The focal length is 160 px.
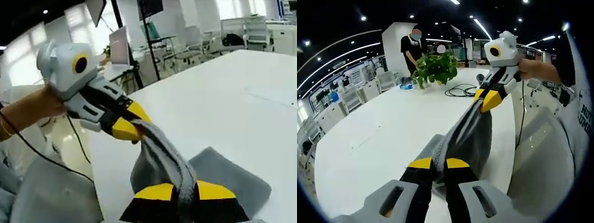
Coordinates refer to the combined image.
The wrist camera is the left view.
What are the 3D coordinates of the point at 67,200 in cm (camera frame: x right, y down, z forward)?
(-19.0, 19.2, 29.1)

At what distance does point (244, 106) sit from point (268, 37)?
2.588 meters

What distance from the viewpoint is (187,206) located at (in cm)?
9.5

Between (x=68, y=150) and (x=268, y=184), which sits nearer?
(x=268, y=184)

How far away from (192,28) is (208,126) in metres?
3.517

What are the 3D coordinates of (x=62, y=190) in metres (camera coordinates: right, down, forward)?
(-0.206, 0.175, 0.303)

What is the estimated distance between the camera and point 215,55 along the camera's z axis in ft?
12.263

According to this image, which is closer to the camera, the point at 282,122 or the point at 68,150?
the point at 282,122

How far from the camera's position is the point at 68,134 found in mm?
2688

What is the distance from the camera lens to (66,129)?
291.4 centimetres

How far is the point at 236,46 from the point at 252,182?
2575mm

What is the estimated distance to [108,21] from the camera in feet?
13.797

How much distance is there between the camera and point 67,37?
13.246ft

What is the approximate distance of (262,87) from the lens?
0.501m

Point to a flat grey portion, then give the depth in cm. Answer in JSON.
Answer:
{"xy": [230, 173], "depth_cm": 27.9}

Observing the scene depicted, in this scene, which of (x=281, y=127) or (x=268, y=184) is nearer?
(x=268, y=184)

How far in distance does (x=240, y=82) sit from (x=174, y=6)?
505.1 cm

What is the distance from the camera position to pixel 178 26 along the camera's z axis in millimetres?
4662
